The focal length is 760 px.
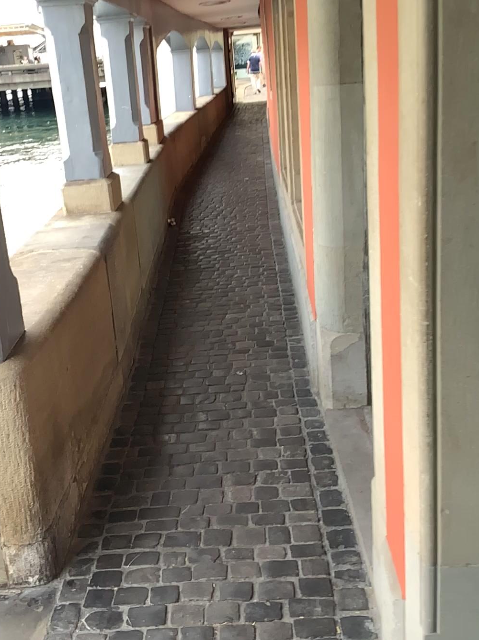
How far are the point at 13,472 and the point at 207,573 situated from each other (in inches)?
26.6

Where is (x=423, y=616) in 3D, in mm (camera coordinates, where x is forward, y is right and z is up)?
(1592, 372, -601)

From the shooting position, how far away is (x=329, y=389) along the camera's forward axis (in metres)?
3.24

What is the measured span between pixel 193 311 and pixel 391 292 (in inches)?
122

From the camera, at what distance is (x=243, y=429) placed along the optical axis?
3.27 meters

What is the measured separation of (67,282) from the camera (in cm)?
286

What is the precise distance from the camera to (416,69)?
1245 mm

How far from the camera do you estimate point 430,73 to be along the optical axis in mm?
1214

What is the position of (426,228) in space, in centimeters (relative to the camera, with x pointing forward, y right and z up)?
(129, 31, 15)

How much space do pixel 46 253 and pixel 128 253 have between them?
96 cm

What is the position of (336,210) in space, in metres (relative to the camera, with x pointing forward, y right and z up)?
(3.03, 0.38, 0.43)

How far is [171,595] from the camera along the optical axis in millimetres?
2311

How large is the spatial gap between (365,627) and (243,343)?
222cm

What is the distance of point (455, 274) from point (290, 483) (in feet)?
5.54

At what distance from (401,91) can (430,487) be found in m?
0.73

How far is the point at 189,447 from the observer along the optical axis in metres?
3.17

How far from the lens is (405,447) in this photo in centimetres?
168

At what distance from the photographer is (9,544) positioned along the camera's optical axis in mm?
2395
